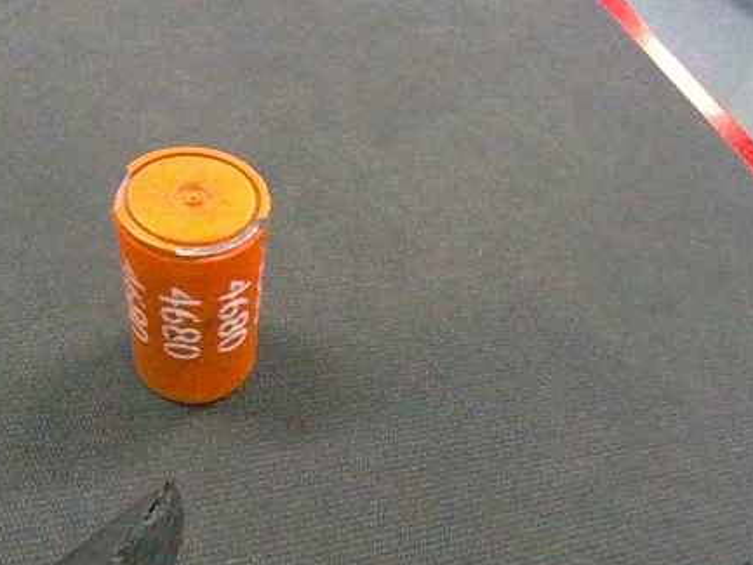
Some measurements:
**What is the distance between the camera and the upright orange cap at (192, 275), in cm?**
Looks like 18.3 centimetres.

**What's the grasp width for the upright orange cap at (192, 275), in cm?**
I'd put it at 3.9 centimetres.

